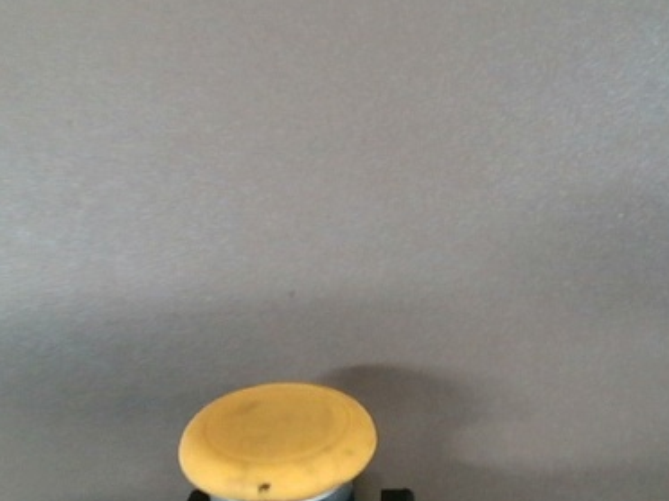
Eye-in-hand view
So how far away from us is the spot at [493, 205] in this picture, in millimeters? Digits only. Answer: 168
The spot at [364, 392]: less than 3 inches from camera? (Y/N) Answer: N
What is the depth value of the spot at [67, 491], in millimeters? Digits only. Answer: 189
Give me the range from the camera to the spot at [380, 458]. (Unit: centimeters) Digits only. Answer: 17.4
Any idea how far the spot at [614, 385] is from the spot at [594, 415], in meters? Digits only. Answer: 0.009
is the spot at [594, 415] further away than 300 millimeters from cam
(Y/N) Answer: N
